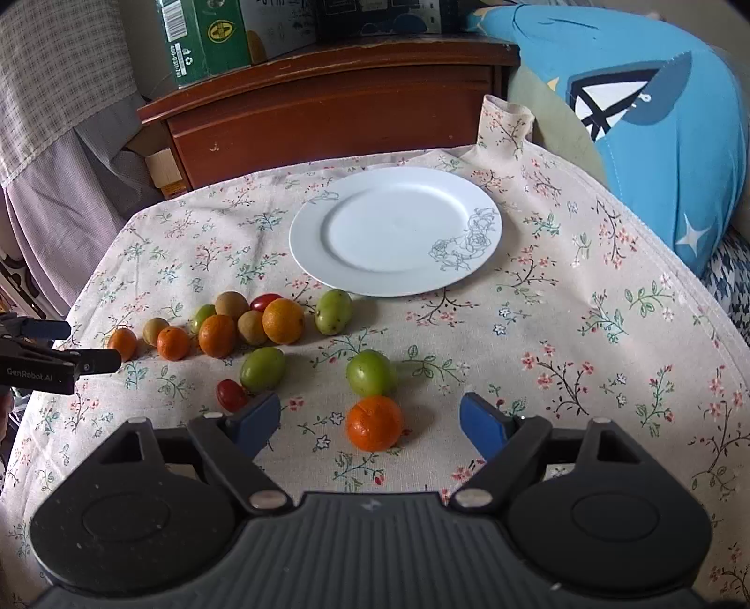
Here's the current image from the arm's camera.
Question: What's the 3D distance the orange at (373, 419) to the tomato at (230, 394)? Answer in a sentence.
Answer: The vector from the orange at (373, 419) to the tomato at (230, 394) has a length of 10.3 cm.

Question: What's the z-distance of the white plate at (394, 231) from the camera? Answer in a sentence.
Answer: The range from the camera to the white plate at (394, 231) is 32.9 cm.

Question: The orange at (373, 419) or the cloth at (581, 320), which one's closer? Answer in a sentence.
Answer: Looking at the cloth at (581, 320) and the orange at (373, 419), what sits nearer the lens is the orange.

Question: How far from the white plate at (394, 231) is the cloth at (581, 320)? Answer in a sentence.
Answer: Taking depth into account, the cloth at (581, 320) and the white plate at (394, 231) are 18.9 cm apart.

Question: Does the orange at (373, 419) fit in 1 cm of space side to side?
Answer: Nope.

